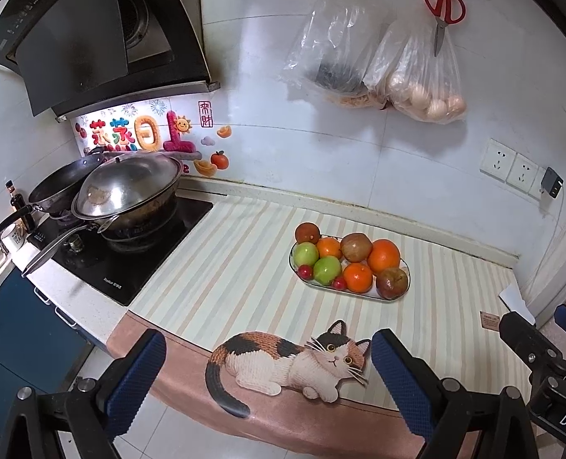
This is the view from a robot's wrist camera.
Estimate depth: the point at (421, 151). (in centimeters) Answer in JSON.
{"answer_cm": 52.5}
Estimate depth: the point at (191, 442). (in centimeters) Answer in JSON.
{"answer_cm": 75.6}
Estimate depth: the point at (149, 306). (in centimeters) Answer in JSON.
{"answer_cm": 46.6}
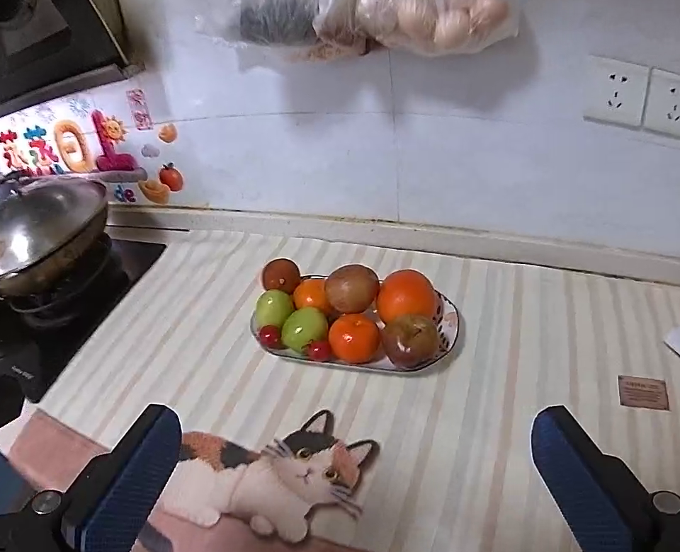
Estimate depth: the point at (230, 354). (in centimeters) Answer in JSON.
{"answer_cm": 58.3}
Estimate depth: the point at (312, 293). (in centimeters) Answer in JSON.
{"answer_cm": 57.9}
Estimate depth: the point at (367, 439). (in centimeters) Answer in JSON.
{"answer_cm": 46.0}
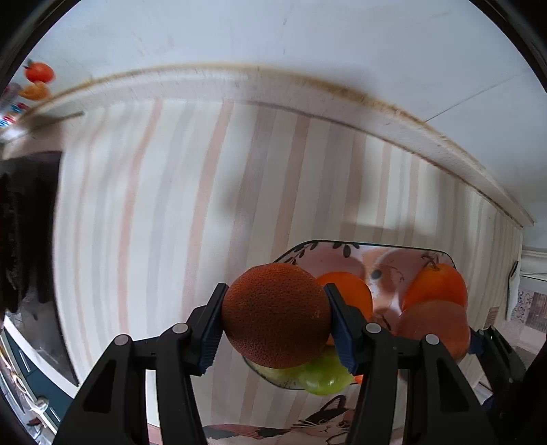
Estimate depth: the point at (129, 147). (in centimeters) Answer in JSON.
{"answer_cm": 17.2}
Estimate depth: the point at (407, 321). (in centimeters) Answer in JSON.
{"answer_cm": 12.2}
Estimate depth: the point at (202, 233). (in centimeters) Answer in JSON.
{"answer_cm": 18.4}
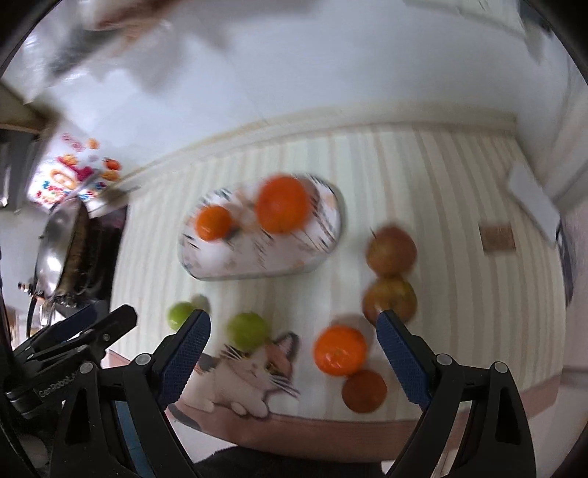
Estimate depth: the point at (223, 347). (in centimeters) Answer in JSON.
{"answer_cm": 31.6}
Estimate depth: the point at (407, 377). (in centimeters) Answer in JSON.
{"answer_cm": 7.2}
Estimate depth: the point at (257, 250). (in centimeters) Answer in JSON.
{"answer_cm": 34.0}
